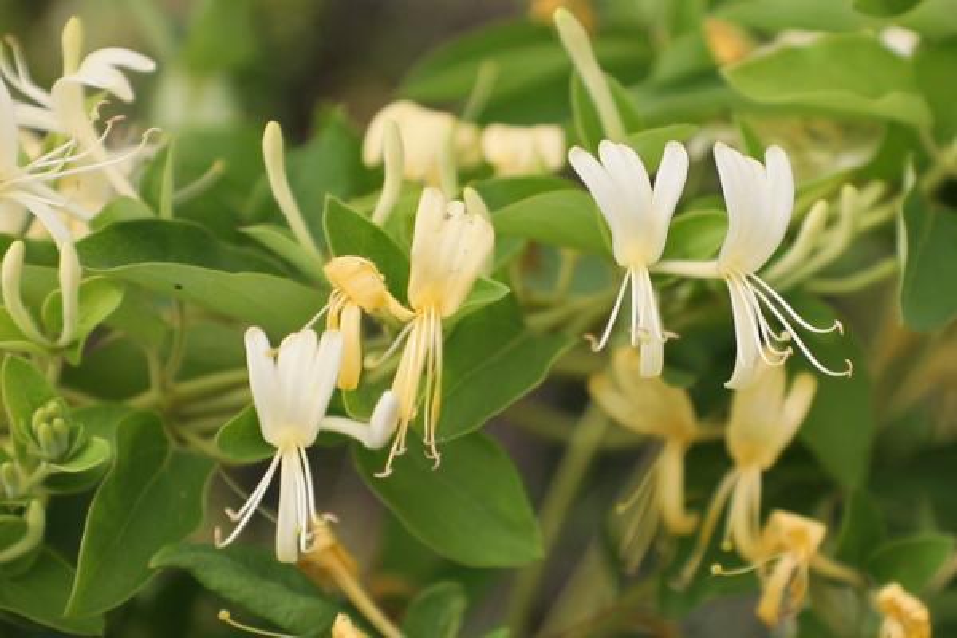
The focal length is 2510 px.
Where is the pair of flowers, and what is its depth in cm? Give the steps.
Pixel: (342, 361)
Edge pixels: (220, 546), (476, 195)
Span in pixels = √((476 − 220)² + (546 − 195)²) = 434 px
Physical span ≈ 5.8 cm
Distance = focal length × physical span ÷ span in pixels = 2510 × 5.8 ÷ 434 = 33.5 cm
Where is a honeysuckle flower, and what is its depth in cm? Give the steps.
Pixel: (434, 300)
Edge pixels: (389, 472), (466, 189)
Span in pixels = √((466 − 389)² + (472 − 189)²) = 293 px
Physical span ≈ 3.9 cm
Distance = focal length × physical span ÷ span in pixels = 2510 × 3.9 ÷ 293 = 33.4 cm
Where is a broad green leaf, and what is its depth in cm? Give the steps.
Pixel: (201, 271)
Edge pixels: (83, 240), (316, 310)
Span in pixels = √((316 − 83)² + (310 − 240)²) = 243 px
Physical span ≈ 3.4 cm
Distance = focal length × physical span ÷ span in pixels = 2510 × 3.4 ÷ 243 = 35.1 cm
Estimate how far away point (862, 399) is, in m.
0.409
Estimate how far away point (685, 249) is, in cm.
35.9
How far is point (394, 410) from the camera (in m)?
0.332
